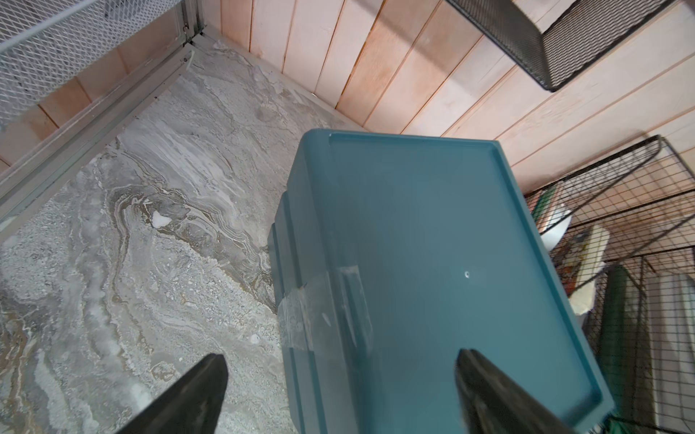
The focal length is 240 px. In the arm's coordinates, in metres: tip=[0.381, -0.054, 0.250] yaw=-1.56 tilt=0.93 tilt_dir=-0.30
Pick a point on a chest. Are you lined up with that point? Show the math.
Chest: at (432, 262)
Going straight down, the gripper lands at: (268, 341)
Offset right in the image ≈ 0.066 m
Offset up in the image ≈ 0.046 m
Image right, in the arm's axes = (cos(yaw), sin(yaw)) = (cos(-1.56), sin(-1.56)) = (0.011, -1.000)
Image up, in the arm's axes = (-sin(yaw), cos(yaw)) = (1.000, 0.011)
Move = offset right · image right + offset up · image up = 0.066 · (0.011, -1.000) + 0.046 · (1.000, 0.011) = (0.047, -0.065) m
Target = tip + move = (0.381, -0.054) + (0.047, -0.065) = (0.428, -0.119) m
Distance to move = √(0.047² + (-0.065)²) = 0.080 m
Lined up (within 0.02 m)? 0.080 ≥ 0.02, so no
